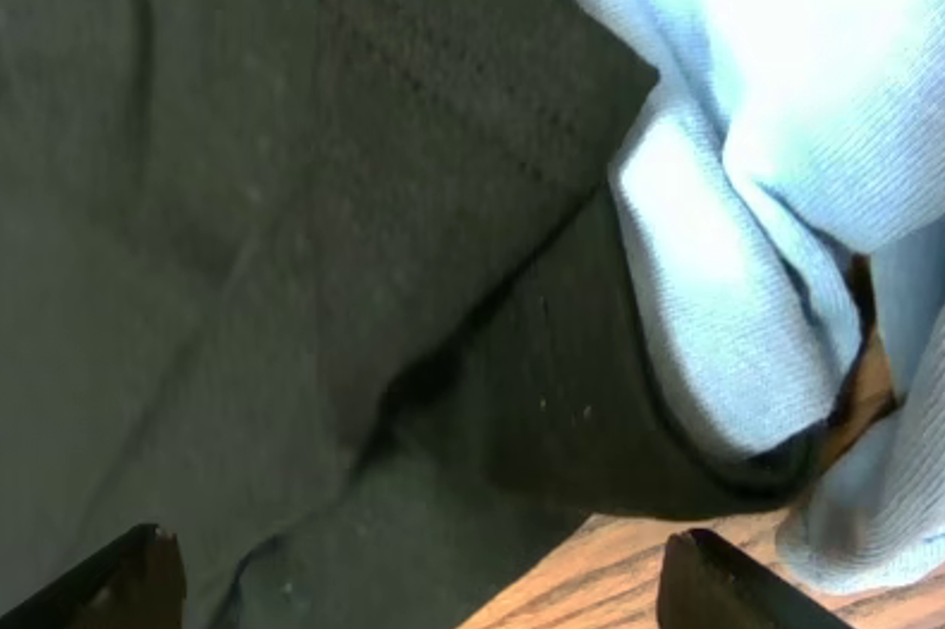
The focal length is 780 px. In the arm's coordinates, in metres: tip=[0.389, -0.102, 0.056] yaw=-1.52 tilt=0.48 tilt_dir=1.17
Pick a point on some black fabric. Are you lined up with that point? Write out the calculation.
Black fabric: at (156, 120)
Where the gripper would land: (564, 392)
Gap right in the image ≈ -0.104 m
Gap up in the image ≈ 0.051 m
Image right, in the arm's axes = (cos(yaw), sin(yaw)) = (cos(-1.52), sin(-1.52)) = (0.051, -0.999)
Image up, in the arm's axes = (-sin(yaw), cos(yaw)) = (0.999, 0.051)
Move = gap right × image right + gap up × image up = -0.104 × (0.051, -0.999) + 0.051 × (0.999, 0.051) = (0.046, 0.106) m
Goal = tip + move = (0.389, -0.102) + (0.046, 0.106) = (0.435, 0.004) m
Length of the move = √(0.046² + 0.106²) = 0.116 m
Lined up (within 0.02 m)? 0.116 ≥ 0.02, so no
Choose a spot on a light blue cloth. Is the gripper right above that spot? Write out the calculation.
Light blue cloth: at (907, 20)
Where the gripper would land: (564, 392)
Gap right in the image ≈ 0.047 m
Gap up in the image ≈ 0.065 m
Image right, in the arm's axes = (cos(yaw), sin(yaw)) = (cos(-1.52), sin(-1.52)) = (0.051, -0.999)
Image up, in the arm's axes = (-sin(yaw), cos(yaw)) = (0.999, 0.051)
Move = gap right × image right + gap up × image up = 0.047 × (0.051, -0.999) + 0.065 × (0.999, 0.051) = (0.067, -0.044) m
Goal = tip + move = (0.389, -0.102) + (0.067, -0.044) = (0.456, -0.146) m
Length of the move = √(0.067² + (-0.044)²) = 0.080 m
Lined up (within 0.02 m)? 0.080 ≥ 0.02, so no
